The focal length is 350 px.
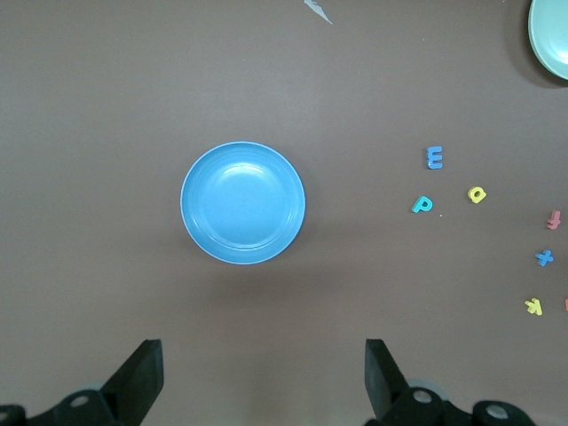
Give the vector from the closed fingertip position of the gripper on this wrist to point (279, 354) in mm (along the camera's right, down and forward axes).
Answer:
(-4, 188, 460)

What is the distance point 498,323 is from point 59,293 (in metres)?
0.790

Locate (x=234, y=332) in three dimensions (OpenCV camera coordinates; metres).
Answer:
(-0.093, 0.206, 0.612)

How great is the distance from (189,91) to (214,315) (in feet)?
1.234

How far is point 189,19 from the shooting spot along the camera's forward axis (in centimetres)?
51.7

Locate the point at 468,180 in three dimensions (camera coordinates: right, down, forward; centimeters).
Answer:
(31.1, -6.2, 58.6)

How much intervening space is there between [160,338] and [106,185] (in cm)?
27.9

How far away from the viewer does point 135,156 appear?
54.9 cm

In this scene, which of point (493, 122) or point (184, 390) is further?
point (184, 390)

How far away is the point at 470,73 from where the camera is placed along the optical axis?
21.80 inches

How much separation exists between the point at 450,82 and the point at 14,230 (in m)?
0.752

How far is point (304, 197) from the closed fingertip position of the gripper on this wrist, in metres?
0.423

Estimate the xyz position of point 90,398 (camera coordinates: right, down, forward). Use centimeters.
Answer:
(-6.0, 5.6, 10.5)

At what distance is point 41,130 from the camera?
21.00 inches

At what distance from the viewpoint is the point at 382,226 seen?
0.592 meters

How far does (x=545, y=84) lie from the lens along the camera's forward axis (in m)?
0.564

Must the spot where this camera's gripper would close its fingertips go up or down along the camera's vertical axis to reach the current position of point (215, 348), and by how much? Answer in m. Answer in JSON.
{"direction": "down", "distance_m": 0.174}

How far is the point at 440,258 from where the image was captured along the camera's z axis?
0.609 meters

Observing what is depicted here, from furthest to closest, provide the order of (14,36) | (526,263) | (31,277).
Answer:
1. (526,263)
2. (31,277)
3. (14,36)

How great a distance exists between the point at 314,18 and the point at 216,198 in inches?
12.59

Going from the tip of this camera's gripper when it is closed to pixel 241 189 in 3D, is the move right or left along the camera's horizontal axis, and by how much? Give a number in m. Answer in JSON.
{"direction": "left", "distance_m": 0.063}

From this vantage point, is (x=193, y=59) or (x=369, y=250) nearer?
(x=193, y=59)

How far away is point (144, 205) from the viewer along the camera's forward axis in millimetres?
563

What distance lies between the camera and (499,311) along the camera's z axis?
63.4cm

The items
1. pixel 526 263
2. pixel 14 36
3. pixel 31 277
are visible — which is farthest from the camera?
pixel 526 263

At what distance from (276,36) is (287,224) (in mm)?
293
